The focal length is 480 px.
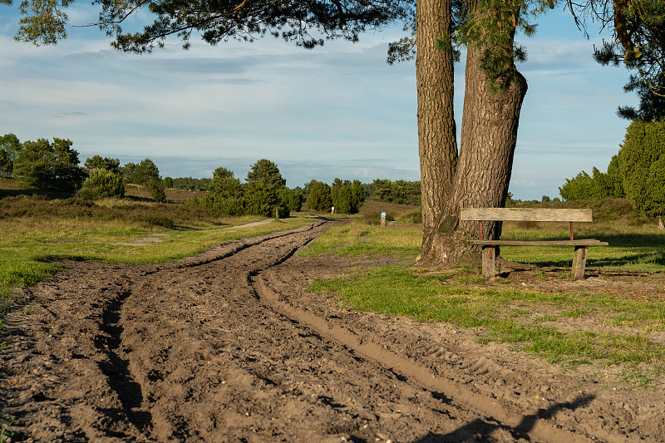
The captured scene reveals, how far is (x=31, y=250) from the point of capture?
562 inches

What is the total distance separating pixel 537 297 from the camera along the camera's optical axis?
7.21 meters

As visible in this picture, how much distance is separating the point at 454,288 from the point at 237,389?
498cm

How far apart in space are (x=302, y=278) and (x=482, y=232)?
12.4ft

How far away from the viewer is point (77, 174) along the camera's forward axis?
62.4 m

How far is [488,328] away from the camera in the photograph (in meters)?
5.68

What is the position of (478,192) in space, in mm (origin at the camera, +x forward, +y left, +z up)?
(9391, -2849, 568)

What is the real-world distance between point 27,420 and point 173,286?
5.76m

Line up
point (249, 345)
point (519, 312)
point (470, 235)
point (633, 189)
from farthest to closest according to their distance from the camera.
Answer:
point (633, 189)
point (470, 235)
point (519, 312)
point (249, 345)

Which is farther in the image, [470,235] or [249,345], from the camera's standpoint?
[470,235]

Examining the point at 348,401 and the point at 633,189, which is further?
the point at 633,189

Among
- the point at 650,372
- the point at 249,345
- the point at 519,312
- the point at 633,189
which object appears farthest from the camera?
the point at 633,189

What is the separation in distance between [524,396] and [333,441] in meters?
1.73

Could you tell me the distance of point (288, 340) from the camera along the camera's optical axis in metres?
5.26

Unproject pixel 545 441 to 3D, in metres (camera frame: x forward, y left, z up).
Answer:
(3.10, -1.38, -1.42)

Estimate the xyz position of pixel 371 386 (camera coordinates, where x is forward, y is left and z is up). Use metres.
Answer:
(3.88, -0.31, -1.33)

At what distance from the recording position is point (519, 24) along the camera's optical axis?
28.1 ft

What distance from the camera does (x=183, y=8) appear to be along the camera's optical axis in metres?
12.6

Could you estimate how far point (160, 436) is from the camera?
308cm

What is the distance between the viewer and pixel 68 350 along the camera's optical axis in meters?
4.84

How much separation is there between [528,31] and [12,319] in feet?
29.5

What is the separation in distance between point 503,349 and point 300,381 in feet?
7.25

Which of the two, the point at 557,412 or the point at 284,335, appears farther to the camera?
the point at 284,335
